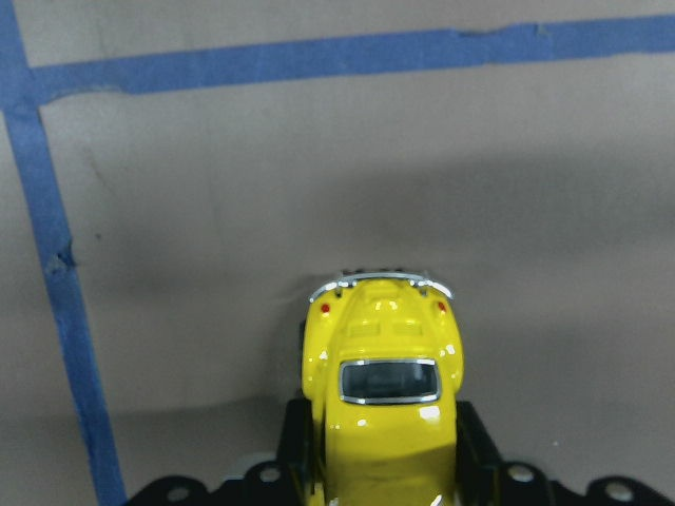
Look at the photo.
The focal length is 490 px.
As far as I can tell, the car at pixel (x=384, y=370) is thirteen centimetres from the camera.
Comparing how far the surface at (x=377, y=369) and the surface at (x=230, y=419) are from the camera, the nearer is the surface at (x=377, y=369).
Looking through the camera, the surface at (x=19, y=97) is about fourteen centimetres away.
